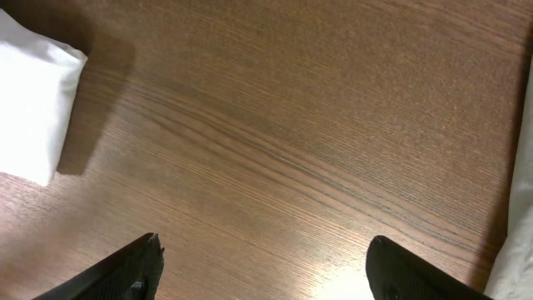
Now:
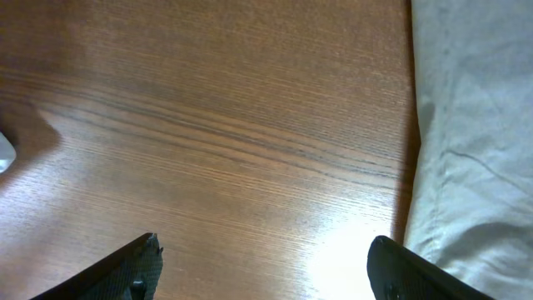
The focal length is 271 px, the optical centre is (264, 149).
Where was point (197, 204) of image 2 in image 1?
[274, 237]
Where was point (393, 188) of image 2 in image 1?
[470, 262]
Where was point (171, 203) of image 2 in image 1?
[249, 231]
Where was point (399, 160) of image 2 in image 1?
[481, 235]
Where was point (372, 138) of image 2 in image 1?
[459, 210]
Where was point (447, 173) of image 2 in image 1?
[532, 260]
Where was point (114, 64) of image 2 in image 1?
[234, 95]
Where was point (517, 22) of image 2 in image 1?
out of view
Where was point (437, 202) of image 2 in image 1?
[516, 287]
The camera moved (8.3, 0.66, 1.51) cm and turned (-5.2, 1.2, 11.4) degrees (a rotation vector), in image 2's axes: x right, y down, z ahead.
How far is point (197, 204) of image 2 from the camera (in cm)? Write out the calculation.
In image 1: (274, 237)
Lens distortion: small
With the camera's turn undone = (274, 237) rotated by (5.2, -1.2, -11.4) degrees = (283, 208)
Disparity in x = 283 - 197 = 86 px
Pixels from centre = 283 - 264 = 19 px
Depth = (focal length * move right - pixels from centre * move ahead) / disparity = (271 * 8.3 - 19 * 1.51) / 86 = (2249.3 - 28.69) / 86 = 2220.61 / 86 = 25.8 cm
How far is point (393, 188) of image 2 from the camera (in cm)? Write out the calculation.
In image 1: (470, 262)
Lens distortion: small
With the camera's turn undone = (470, 262) rotated by (5.2, -1.2, -11.4) degrees = (471, 193)
Disparity in x = 471 - 393 = 78 px
Pixels from centre = 471 - 264 = 207 px
Depth = (focal length * move right - pixels from centre * move ahead) / disparity = (271 * 8.3 - 207 * 1.51) / 78 = (2249.3 - 312.57) / 78 = 1936.73 / 78 = 24.8 cm
